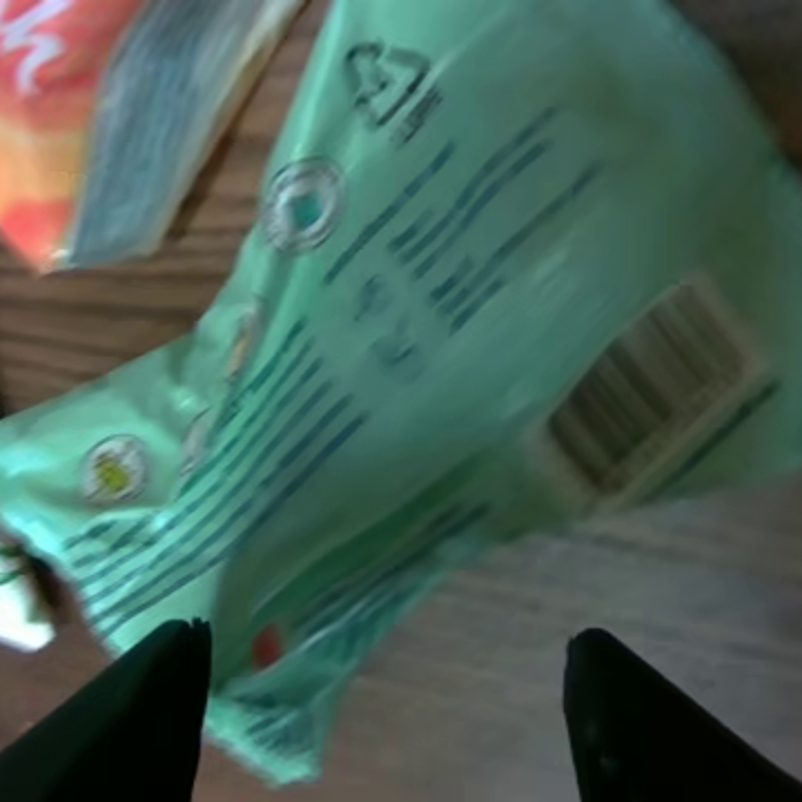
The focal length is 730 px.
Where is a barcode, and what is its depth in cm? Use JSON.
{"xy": [678, 368], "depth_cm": 8.1}
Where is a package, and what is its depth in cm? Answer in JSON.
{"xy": [65, 99], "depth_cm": 9.1}
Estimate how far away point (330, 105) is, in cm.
8.0
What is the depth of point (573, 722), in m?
0.092
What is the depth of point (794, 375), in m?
0.084
